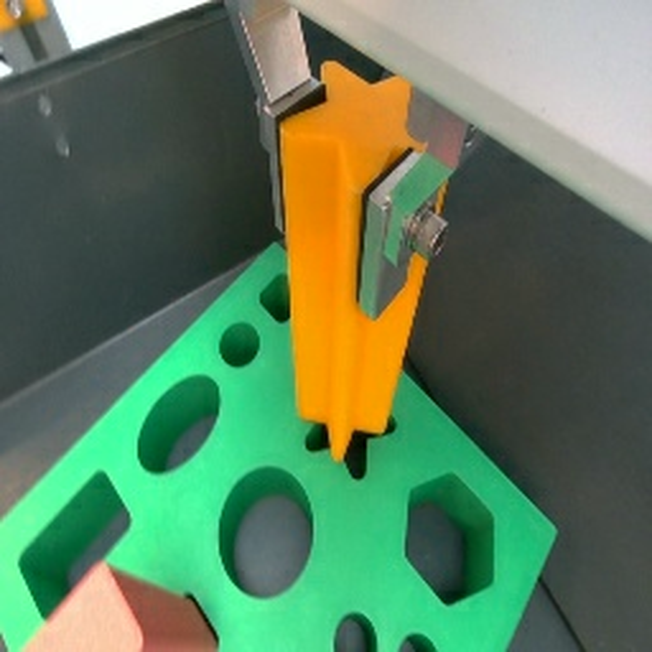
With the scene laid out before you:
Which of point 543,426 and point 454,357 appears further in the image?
point 454,357

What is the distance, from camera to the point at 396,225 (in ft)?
0.375

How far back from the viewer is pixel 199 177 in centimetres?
30.6

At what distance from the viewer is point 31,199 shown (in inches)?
10.12

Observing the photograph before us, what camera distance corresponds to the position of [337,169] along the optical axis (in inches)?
5.12

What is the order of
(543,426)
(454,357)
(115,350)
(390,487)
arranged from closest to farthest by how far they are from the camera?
(390,487)
(543,426)
(454,357)
(115,350)

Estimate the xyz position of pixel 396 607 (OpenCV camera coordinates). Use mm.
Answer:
(40, 110, 206)

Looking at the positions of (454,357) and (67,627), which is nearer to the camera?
(67,627)

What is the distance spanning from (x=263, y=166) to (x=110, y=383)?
178mm

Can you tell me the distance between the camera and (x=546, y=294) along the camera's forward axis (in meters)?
0.252

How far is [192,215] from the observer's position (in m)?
0.317

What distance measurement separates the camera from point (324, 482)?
23.2 cm

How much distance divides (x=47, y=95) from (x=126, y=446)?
0.167m

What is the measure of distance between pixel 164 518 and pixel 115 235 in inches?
6.40

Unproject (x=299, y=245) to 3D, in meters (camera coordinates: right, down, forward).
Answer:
(-0.007, -0.022, 0.149)

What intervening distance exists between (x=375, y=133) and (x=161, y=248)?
0.235 metres

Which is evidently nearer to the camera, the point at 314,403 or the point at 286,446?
the point at 314,403

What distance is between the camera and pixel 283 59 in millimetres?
131

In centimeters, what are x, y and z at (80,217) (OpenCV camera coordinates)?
(-16.7, -5.7, 27.6)

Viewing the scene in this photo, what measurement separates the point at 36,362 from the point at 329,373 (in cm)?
25.0

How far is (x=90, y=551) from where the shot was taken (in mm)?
256

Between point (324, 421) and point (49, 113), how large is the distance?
8.65 inches

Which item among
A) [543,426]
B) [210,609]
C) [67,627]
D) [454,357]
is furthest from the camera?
[454,357]
